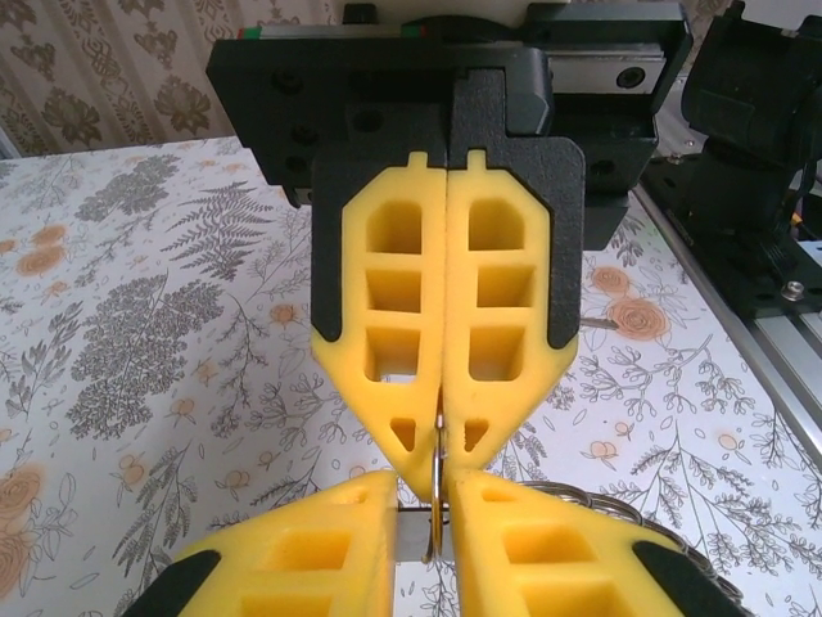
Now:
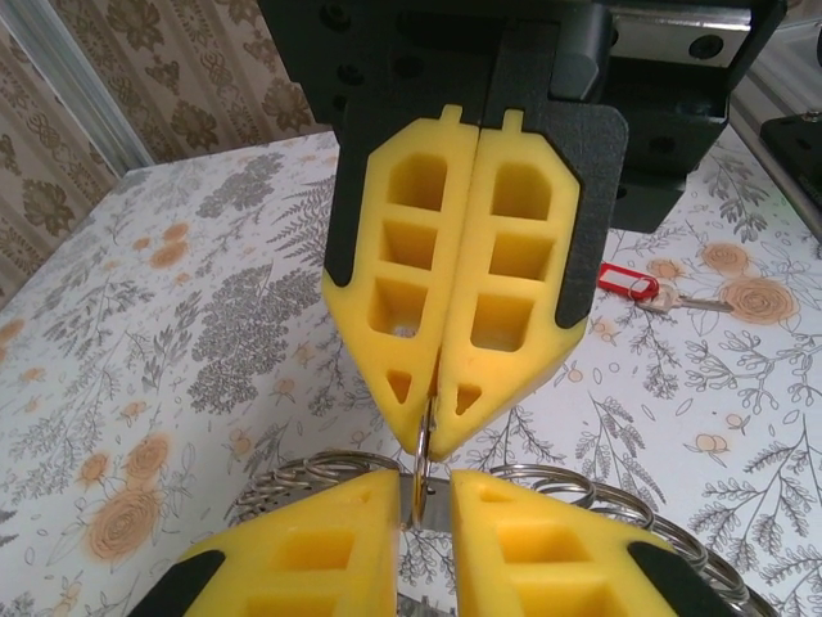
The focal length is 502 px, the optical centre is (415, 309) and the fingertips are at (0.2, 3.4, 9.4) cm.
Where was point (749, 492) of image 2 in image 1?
[635, 492]
